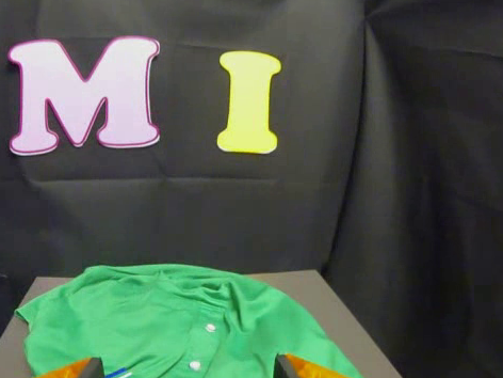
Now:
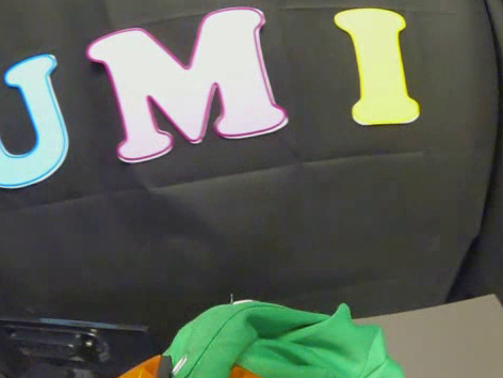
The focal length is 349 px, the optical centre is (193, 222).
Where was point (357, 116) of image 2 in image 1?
[221, 143]
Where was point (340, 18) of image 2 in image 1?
[225, 58]
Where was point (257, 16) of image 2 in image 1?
[154, 47]
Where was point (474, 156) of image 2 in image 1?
[328, 187]
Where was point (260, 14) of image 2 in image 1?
[157, 46]
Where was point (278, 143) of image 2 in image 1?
[148, 157]
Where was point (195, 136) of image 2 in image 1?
[78, 140]
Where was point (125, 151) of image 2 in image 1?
[16, 144]
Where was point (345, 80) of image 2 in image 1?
[217, 110]
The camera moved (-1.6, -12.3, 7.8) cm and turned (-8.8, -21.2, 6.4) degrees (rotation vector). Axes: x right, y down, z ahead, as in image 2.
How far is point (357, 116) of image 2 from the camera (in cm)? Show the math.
Match in image 1: (221, 143)
Lens distortion: too large to triangulate
Depth ~ 66.0 cm
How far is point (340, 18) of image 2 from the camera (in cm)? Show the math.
Match in image 1: (225, 58)
Lens distortion: too large to triangulate
Depth ~ 56.5 cm
